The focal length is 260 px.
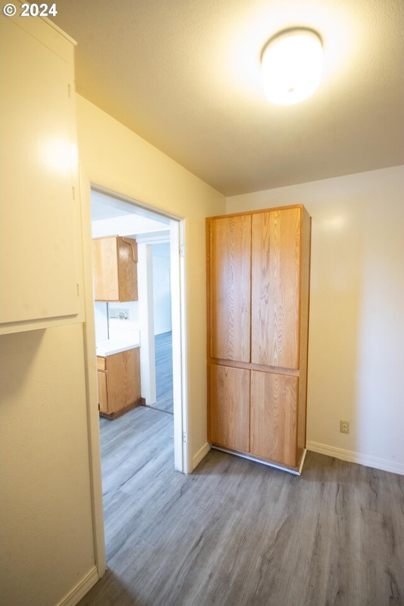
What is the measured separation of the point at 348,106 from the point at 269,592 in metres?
2.55

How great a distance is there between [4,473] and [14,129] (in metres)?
1.22

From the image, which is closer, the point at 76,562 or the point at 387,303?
the point at 76,562

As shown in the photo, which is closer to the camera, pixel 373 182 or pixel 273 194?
pixel 373 182

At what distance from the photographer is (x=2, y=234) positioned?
0.74 meters

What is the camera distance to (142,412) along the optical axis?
3301 millimetres

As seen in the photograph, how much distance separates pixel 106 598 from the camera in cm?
133

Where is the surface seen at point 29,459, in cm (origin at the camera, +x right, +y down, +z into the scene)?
(-73, 66, 110)

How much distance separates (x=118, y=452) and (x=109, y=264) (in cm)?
210

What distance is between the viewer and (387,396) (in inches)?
86.0

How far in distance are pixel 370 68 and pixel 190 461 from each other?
8.93ft

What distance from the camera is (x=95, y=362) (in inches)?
54.4

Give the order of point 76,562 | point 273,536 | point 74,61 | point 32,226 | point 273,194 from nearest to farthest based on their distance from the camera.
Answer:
point 32,226 → point 74,61 → point 76,562 → point 273,536 → point 273,194

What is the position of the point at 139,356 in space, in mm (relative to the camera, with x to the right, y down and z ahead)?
(-837, 711, 3475)

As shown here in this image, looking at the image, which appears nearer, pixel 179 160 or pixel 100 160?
pixel 100 160

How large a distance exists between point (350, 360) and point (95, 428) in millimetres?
2097

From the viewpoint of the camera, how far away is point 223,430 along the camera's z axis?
240 cm

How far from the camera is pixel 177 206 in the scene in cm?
196

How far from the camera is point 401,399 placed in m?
2.14

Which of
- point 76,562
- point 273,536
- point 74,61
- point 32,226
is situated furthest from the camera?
point 273,536

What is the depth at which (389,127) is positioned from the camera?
1.54 metres

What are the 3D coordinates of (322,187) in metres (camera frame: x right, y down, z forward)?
(1.09, -1.04, 2.34)

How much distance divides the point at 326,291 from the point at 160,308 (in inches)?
243
